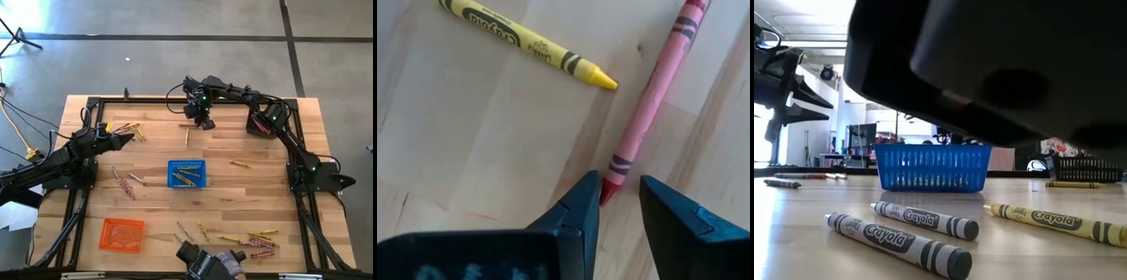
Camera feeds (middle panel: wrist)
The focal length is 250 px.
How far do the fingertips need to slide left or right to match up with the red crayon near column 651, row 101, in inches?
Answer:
right: 0.4
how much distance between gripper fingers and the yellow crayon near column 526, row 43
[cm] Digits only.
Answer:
7.4
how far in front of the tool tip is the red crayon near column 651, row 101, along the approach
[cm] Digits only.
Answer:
1.0
